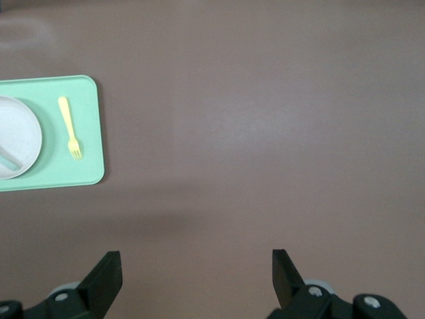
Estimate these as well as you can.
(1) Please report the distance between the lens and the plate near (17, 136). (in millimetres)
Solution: 620 millimetres
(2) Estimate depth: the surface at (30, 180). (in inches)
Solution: 24.6 inches
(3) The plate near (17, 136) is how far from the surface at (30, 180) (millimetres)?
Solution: 111 millimetres
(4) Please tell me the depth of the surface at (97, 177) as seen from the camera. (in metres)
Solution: 0.629 metres
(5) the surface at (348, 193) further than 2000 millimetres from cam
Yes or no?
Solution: No
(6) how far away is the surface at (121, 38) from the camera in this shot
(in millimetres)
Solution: 621 millimetres
